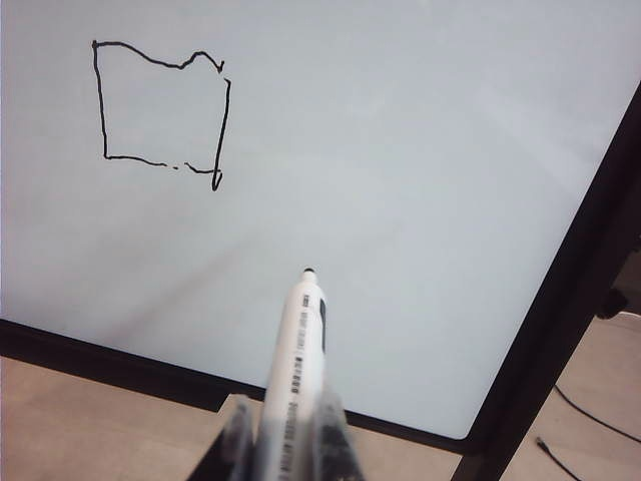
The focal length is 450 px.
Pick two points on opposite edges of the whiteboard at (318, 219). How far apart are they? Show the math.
Physical size ≈ 42.4 cm
Endpoints: (9, 219), (572, 219)
Size in the image = 572 - 9 = 563 px
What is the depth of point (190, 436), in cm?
114.4
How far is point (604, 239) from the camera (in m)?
0.289
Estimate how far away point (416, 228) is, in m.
0.320
